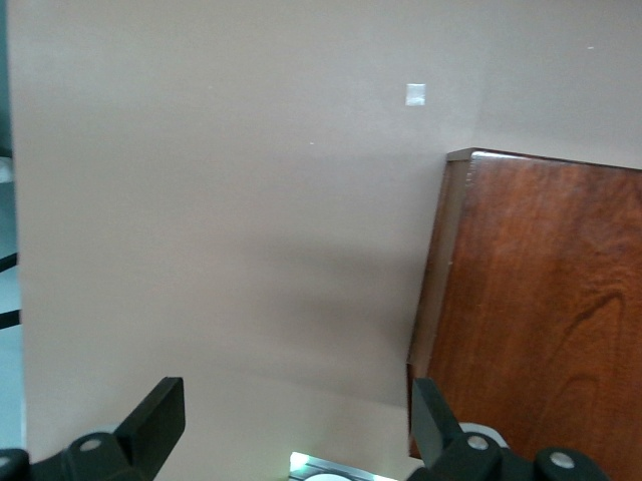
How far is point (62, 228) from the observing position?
2.299 feet

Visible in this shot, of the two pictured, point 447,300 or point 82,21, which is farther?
point 82,21

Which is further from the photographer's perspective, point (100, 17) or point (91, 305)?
point (91, 305)

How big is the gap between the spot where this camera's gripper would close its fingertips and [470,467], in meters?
0.08

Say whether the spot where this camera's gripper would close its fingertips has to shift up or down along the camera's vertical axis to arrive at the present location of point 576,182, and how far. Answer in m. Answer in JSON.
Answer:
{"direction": "up", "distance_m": 0.119}

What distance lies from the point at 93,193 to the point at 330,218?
0.42m

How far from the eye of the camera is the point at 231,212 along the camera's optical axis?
25.12 inches

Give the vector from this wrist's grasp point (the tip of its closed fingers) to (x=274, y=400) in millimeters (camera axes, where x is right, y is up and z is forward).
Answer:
(-79, -217, 531)

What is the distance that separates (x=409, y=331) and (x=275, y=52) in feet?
1.57

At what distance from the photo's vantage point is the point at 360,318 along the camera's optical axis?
636 millimetres

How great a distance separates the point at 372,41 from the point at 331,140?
149 millimetres

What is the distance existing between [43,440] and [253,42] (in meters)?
0.90

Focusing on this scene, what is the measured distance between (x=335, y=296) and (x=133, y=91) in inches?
18.37

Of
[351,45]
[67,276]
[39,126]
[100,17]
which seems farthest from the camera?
[67,276]

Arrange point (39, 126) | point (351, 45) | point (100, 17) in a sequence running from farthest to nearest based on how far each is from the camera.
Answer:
point (39, 126) > point (100, 17) > point (351, 45)

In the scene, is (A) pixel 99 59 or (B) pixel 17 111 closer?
(A) pixel 99 59

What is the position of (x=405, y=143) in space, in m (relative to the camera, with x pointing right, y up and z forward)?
(0.120, 0.149, 0.570)

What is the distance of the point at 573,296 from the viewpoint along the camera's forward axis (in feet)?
1.23

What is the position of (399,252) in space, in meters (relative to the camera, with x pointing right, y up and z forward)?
(0.117, -0.011, 0.603)

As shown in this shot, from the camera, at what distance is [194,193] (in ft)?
2.11

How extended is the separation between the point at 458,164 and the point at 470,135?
0.14 metres

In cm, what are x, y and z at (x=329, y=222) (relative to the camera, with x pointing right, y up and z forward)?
(0.8, 3.5, 61.3)

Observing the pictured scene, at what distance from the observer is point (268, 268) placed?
0.65m

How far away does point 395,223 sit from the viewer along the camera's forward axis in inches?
23.44

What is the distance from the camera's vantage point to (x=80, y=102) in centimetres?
64.5

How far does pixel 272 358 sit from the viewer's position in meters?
0.68

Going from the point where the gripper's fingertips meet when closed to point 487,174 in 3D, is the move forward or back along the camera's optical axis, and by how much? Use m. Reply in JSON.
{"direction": "forward", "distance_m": 0.201}
